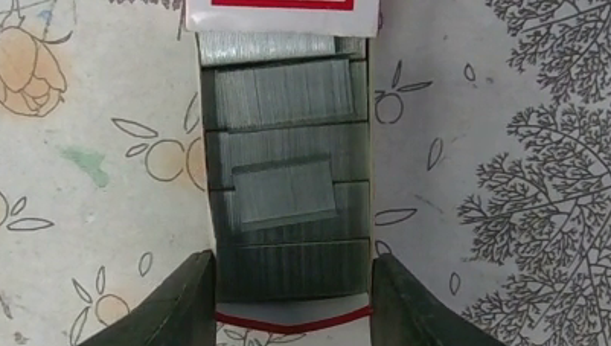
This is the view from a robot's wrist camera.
**Is the spot at pixel column 78, row 12 less than 10 in from the camera?
(a) Yes
(b) No**
(a)

**What distance separates the spot at pixel column 271, row 93 from the camera?
(a) 3.5 in
(b) 7.6 in
(c) 11.1 in
(d) 5.2 in**
(d)

**Compute the norm of the vector from the spot at pixel column 78, row 12 to the spot at pixel column 229, row 14.
(a) 1.4 in
(b) 3.1 in**
(a)

**Estimate the distance from the camera to the spot at pixel column 29, row 188.
(a) 5.8 in
(b) 2.9 in**
(a)

**i need the depth for the spot at pixel column 229, row 14
(a) 7.8 in
(b) 4.9 in**
(b)

**how far away is the spot at pixel column 271, row 93 from the spot at pixel column 29, row 188
(a) 7.2 in
(b) 5.0 in
(c) 3.4 in
(d) 2.4 in**
(d)

